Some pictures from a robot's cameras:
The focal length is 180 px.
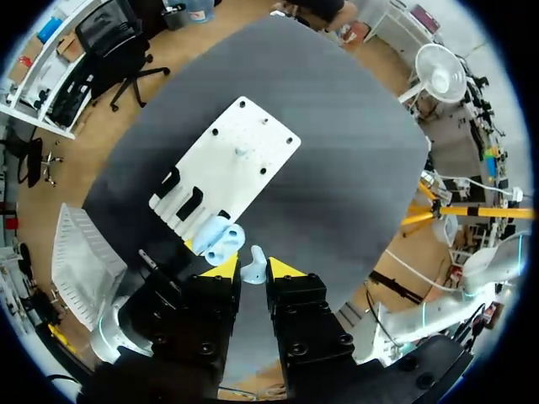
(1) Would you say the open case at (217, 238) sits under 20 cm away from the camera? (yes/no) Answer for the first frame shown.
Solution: yes
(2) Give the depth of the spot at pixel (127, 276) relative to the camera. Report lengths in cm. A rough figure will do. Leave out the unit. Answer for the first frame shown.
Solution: 31
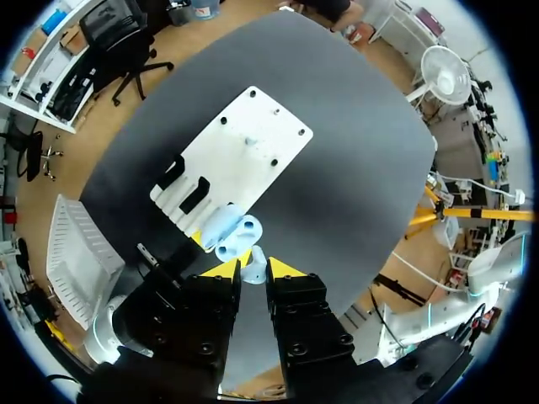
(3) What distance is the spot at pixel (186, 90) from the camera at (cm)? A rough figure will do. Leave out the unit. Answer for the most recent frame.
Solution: 31
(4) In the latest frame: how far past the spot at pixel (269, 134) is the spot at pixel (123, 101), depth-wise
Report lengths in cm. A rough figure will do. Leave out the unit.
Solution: 70
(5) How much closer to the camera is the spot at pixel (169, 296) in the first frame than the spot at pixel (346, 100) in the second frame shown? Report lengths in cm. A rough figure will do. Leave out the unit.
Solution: 16
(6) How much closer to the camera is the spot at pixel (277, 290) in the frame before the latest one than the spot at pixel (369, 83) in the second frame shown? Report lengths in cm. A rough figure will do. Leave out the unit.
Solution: 26
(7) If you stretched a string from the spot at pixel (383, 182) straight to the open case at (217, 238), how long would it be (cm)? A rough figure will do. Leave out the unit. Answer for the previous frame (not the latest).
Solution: 39
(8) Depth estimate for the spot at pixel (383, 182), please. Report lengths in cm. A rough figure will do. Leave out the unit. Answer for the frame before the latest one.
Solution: 35
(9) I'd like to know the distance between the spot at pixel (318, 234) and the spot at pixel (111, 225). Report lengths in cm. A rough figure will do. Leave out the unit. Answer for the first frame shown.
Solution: 47
